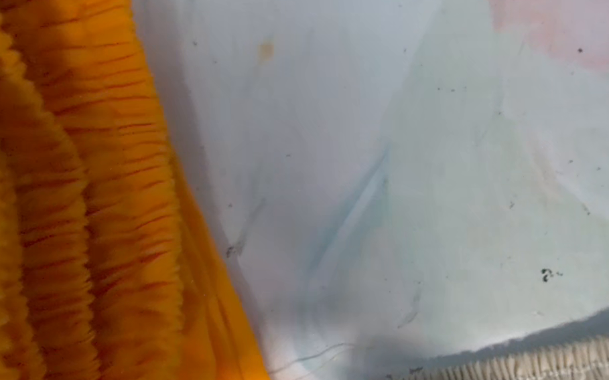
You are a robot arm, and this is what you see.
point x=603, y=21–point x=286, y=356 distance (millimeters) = 144
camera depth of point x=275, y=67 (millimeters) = 157
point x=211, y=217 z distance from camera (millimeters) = 157
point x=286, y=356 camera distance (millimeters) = 148
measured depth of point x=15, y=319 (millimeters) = 112
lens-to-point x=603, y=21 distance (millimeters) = 136
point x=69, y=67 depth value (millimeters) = 145
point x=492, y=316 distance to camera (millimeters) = 135
